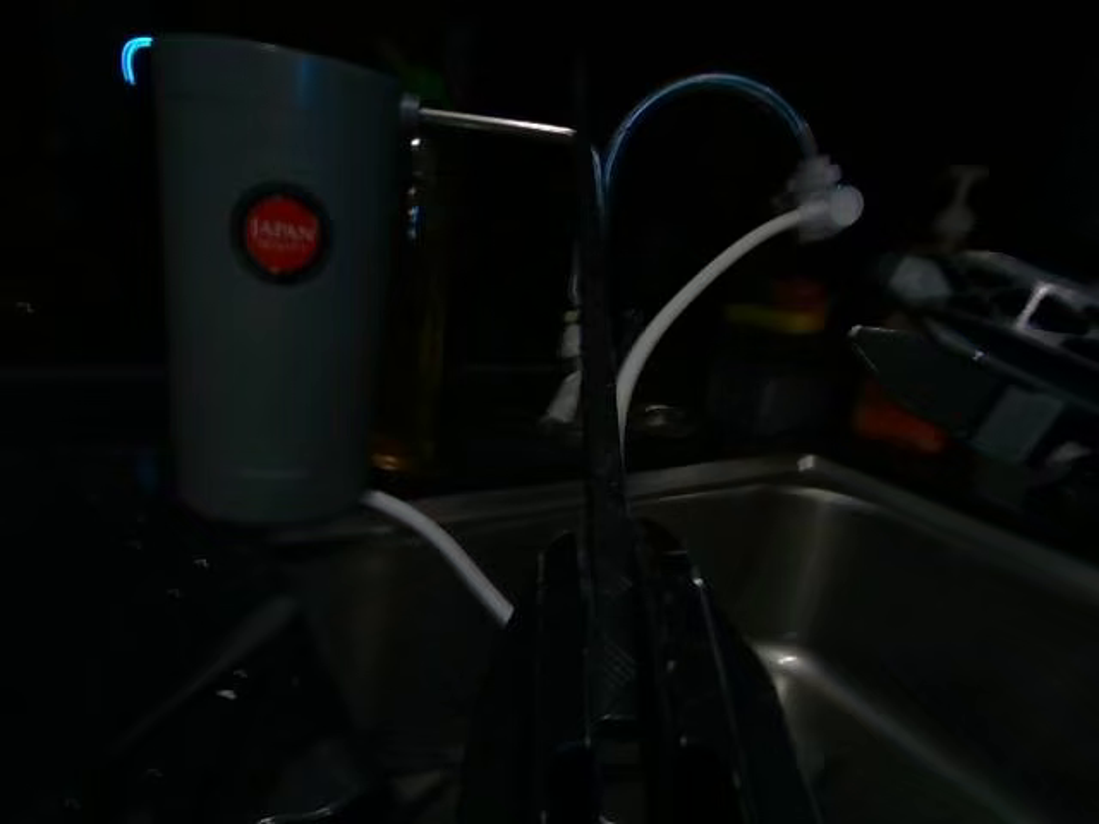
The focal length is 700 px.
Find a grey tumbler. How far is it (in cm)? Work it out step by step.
Position in the image: (277, 138)
Edge pixels: (276, 47), (276, 524)
Size in pixels = 524 - 47 = 477 px
Actual size ≈ 24.1 cm
Depth = focal length · actual size / size in pixels = 700 · 24.1 / 477 = 35.4 cm
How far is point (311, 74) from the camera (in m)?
0.33
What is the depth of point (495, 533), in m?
0.49
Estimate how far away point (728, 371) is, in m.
0.70
